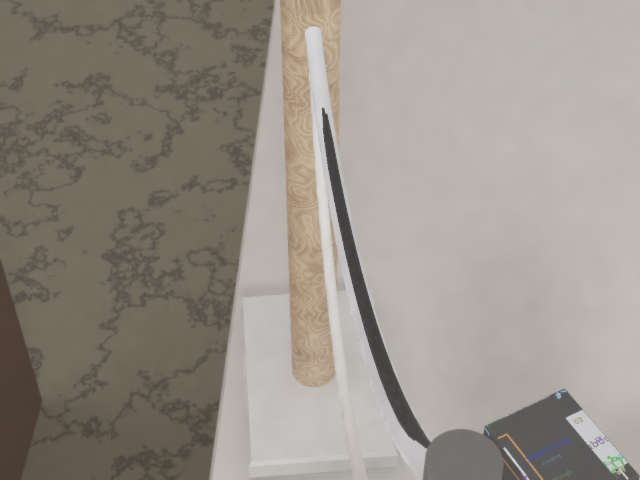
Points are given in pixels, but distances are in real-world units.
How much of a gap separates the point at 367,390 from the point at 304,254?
0.386 feet

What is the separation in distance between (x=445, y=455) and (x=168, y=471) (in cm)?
135.7

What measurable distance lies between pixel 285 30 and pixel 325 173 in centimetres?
9.9

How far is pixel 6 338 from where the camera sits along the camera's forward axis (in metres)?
1.406

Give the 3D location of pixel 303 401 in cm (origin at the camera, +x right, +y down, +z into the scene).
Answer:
(-1.0, 9.4, 65.7)

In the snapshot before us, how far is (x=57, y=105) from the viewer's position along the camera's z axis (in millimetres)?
2041

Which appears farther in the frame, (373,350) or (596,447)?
(596,447)

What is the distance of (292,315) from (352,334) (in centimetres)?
7.4

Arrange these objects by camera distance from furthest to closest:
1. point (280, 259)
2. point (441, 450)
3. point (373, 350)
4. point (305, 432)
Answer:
point (280, 259) > point (305, 432) > point (373, 350) > point (441, 450)

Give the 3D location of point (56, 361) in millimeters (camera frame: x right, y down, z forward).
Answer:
(-380, 175, 1626)

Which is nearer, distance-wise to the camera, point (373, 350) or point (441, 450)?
point (441, 450)

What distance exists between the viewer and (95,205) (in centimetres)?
185.6

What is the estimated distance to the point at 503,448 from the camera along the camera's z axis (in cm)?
43.1

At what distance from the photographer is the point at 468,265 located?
75.7 centimetres

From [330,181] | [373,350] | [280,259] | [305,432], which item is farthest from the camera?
[280,259]

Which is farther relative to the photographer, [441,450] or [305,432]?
[305,432]

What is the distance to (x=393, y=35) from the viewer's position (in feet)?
3.095

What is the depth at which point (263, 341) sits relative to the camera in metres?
0.689

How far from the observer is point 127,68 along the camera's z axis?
6.953 ft

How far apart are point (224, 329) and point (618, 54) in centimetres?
88.5

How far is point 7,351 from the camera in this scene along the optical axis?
4.631 ft

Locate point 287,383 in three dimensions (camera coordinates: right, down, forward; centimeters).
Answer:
(-1.9, 8.5, 66.7)

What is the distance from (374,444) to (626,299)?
0.210 metres
